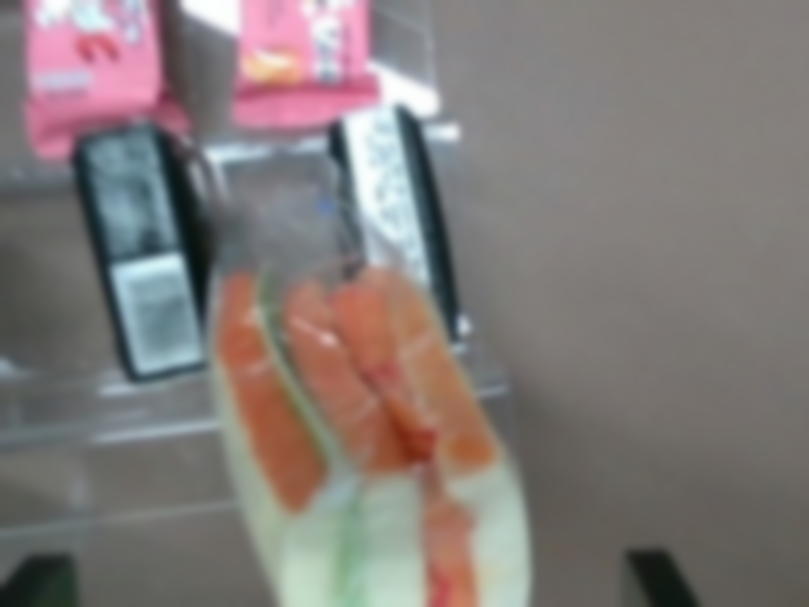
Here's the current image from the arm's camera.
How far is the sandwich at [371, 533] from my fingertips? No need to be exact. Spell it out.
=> eight millimetres
